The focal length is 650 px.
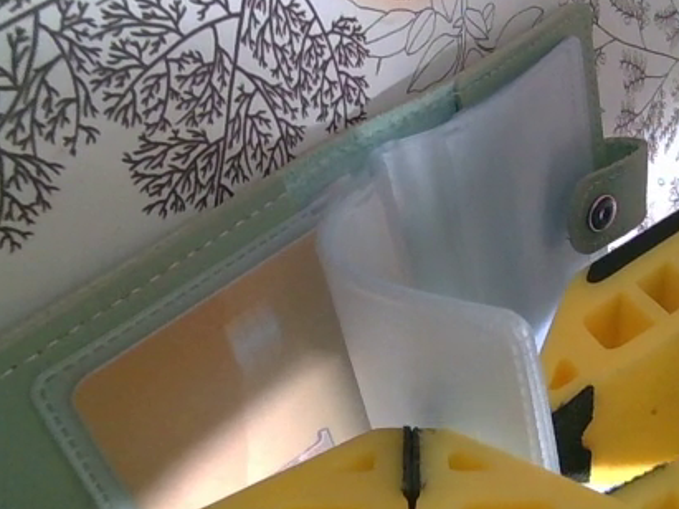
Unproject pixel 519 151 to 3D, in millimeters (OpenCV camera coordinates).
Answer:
(43, -24, 149)

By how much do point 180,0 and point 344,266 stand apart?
0.158ft

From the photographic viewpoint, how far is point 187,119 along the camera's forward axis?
9.6 centimetres

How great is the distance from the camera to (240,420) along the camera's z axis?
115 mm

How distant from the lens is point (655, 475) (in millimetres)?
91

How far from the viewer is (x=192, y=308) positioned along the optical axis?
104mm

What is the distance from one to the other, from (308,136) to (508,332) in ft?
0.16

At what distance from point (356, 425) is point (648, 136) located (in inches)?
5.54

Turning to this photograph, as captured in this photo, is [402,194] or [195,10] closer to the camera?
[195,10]

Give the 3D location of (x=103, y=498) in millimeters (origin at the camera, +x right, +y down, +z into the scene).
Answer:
(-35, 36, 101)

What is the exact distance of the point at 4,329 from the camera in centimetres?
8.6

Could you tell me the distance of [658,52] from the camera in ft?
0.64

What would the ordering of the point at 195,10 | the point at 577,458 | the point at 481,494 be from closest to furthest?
the point at 481,494, the point at 195,10, the point at 577,458

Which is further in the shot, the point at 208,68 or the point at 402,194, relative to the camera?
the point at 402,194

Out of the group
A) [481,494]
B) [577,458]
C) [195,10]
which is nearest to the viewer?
[481,494]

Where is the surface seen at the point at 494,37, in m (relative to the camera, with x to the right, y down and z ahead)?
(0.035, -0.048, 0.139)

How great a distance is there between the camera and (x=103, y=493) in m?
0.10

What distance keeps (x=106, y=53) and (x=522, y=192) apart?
3.97 inches

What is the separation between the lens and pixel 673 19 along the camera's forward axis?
0.20 metres

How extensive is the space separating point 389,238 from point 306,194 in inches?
0.87

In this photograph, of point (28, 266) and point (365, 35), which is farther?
point (365, 35)

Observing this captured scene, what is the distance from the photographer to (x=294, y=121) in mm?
109

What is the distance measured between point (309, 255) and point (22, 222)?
47 mm
